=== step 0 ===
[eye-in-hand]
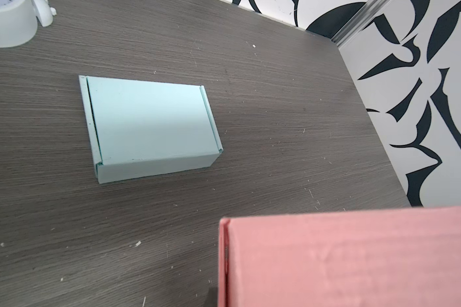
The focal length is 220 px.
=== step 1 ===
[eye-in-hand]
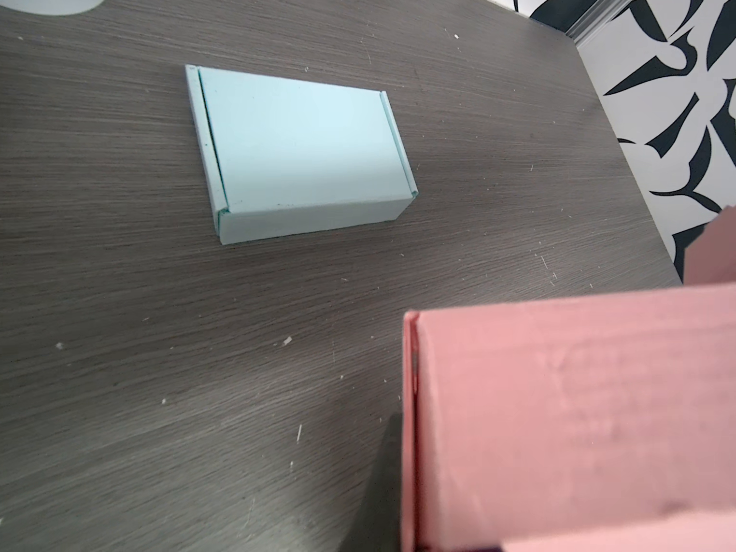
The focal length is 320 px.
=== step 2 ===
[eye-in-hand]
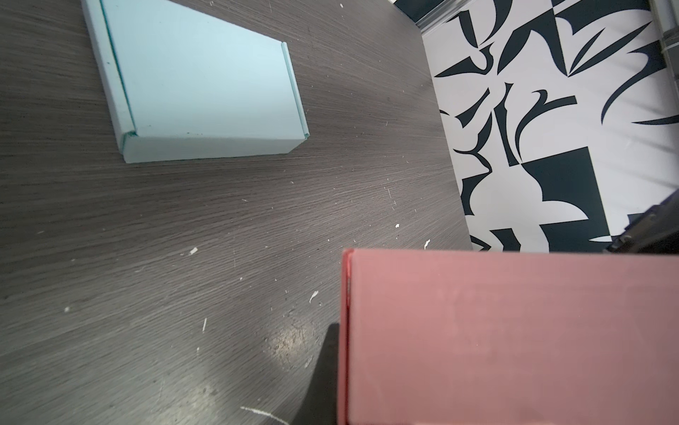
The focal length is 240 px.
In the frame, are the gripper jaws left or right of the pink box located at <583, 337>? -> left
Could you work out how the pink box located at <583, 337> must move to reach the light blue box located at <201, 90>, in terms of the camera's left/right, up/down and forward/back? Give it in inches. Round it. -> 7 inches left, 4 inches up and 5 inches forward
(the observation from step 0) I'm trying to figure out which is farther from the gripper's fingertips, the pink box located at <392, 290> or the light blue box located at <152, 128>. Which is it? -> the light blue box
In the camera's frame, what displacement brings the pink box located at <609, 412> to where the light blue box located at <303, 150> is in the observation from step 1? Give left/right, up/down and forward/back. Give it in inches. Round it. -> 5 inches left, 4 inches up and 7 inches forward
